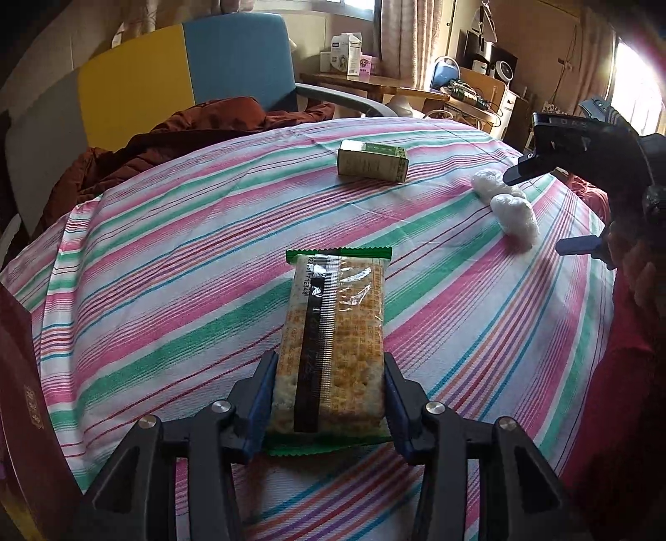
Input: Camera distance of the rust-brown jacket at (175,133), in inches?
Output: Roughly 12.9 inches from the viewpoint.
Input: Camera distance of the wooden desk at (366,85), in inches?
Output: Roughly 27.6 inches from the viewpoint.
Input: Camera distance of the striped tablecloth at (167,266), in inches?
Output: Roughly 6.3 inches from the viewpoint.
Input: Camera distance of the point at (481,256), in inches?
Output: Roughly 7.3 inches from the viewpoint.
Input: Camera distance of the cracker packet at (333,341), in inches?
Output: Roughly 4.2 inches from the viewpoint.
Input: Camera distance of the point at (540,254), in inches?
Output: Roughly 7.8 inches from the viewpoint.
